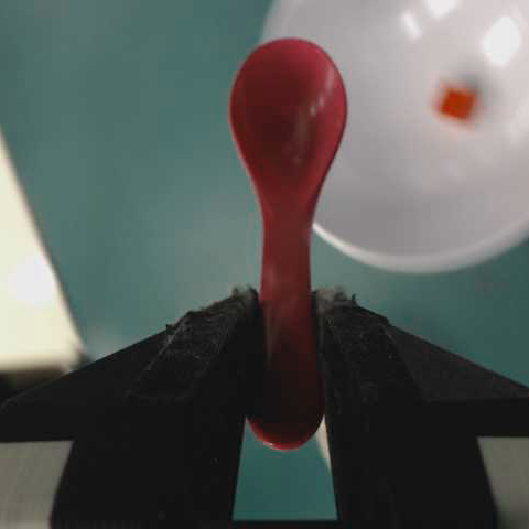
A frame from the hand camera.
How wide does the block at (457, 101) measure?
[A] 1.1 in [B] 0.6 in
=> B
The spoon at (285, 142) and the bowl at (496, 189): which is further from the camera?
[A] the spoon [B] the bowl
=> B
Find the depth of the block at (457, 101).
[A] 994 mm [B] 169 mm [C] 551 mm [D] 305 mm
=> D
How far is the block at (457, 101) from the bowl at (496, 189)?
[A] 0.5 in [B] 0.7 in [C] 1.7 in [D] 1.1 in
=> C
